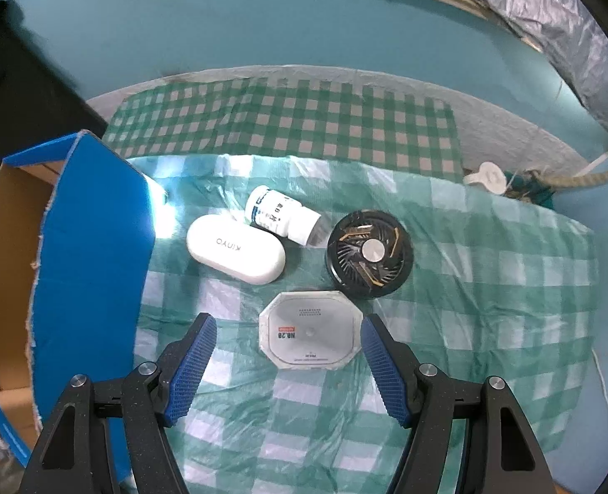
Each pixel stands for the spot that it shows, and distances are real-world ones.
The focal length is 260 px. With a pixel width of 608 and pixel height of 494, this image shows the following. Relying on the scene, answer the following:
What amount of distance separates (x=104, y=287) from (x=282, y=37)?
67.8cm

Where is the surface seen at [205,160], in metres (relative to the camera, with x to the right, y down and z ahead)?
(-0.088, -0.079, 0.211)

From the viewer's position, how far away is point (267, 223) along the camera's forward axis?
17.4 centimetres

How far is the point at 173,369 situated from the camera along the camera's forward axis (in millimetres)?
69

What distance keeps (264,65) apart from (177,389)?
31.01 inches

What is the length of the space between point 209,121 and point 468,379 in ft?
2.547

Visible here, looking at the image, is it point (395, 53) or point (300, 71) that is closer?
point (395, 53)

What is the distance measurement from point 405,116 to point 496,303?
591mm

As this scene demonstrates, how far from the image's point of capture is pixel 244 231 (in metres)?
0.169

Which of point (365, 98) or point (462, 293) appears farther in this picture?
point (365, 98)

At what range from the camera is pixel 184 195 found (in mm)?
205

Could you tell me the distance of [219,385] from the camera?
169mm

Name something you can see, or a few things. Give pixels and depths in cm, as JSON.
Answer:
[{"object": "cardboard box", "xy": [88, 250], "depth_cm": 11.9}, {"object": "flat octagon box", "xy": [311, 334], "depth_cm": 15.5}, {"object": "counter", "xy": [486, 300], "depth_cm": 16.9}]

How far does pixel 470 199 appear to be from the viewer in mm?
189

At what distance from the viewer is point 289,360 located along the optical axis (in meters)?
0.153

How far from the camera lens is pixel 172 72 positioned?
61.8 centimetres

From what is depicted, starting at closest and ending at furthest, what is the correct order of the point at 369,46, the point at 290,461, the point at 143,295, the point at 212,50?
the point at 290,461 → the point at 143,295 → the point at 369,46 → the point at 212,50

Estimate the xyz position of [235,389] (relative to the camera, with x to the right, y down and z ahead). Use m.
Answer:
(-0.051, 0.108, 0.167)
